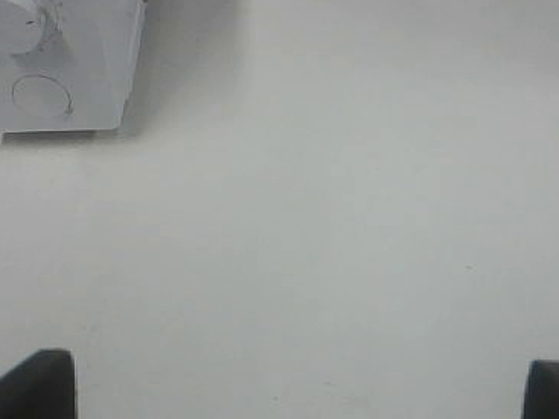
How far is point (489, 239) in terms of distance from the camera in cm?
45.9

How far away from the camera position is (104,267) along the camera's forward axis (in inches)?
17.83

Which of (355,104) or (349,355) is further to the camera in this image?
(355,104)

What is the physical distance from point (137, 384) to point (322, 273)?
0.397 ft

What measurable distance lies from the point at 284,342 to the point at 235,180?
0.427 feet

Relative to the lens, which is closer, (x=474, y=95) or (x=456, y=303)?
(x=456, y=303)

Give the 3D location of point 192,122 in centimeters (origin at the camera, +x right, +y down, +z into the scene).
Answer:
(-6.1, -6.2, 54.2)

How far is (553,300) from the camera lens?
0.427 metres

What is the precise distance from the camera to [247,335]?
41.7 cm

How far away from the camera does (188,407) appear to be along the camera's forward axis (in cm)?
38.8

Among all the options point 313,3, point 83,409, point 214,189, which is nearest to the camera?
point 83,409

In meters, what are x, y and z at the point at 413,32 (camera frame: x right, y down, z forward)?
(0.109, -0.144, 0.616)

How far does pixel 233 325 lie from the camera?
16.60 inches

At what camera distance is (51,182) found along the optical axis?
0.503 m

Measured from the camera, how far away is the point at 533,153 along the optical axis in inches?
20.24

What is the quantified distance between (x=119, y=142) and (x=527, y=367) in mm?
303

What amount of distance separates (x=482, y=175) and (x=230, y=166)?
16.7cm

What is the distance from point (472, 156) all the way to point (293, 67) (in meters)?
0.159

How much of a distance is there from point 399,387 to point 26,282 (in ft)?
0.723

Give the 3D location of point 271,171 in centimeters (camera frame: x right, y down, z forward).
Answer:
(-0.5, -2.5, 50.6)

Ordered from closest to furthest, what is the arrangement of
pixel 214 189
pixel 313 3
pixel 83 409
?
1. pixel 83 409
2. pixel 214 189
3. pixel 313 3

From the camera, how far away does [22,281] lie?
1.468ft

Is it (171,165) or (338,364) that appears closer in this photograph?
(338,364)
